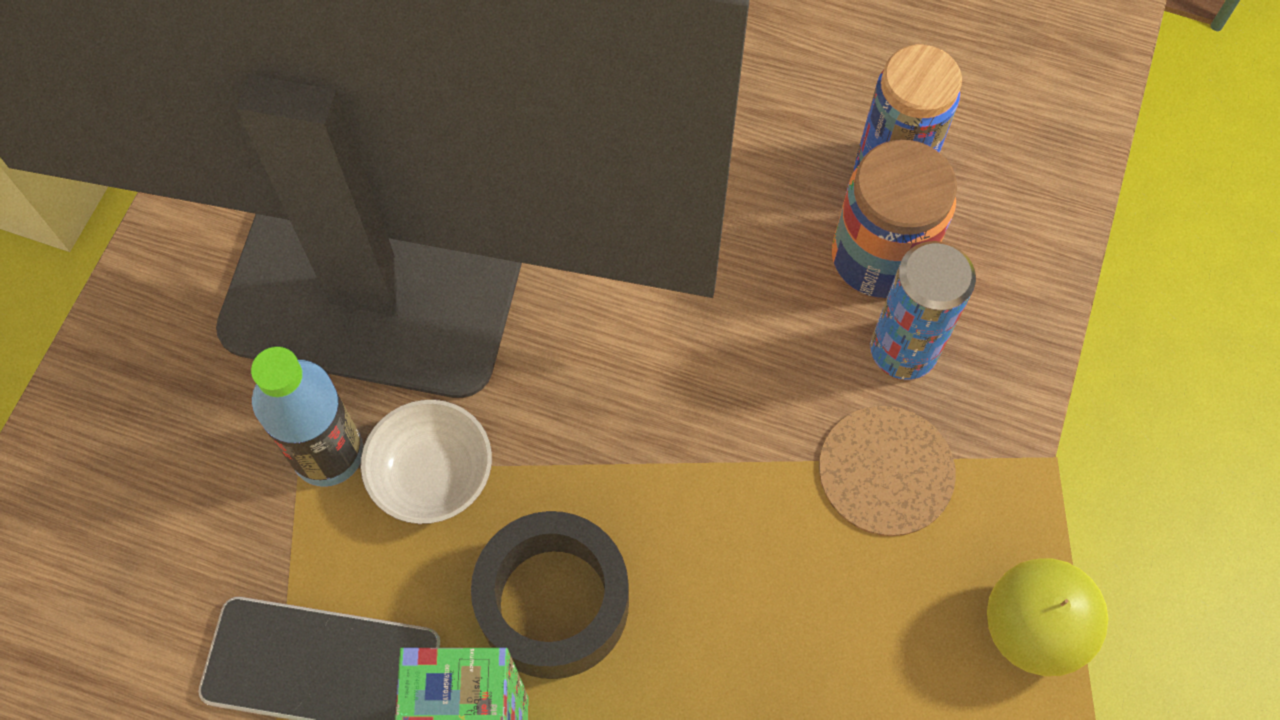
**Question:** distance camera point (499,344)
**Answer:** 105.4 centimetres

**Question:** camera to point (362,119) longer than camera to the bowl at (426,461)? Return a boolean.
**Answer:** false

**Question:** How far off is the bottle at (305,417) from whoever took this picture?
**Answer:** 90.4 centimetres

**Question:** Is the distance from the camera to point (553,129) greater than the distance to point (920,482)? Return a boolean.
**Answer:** false

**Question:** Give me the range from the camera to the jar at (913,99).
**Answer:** 98.5 centimetres

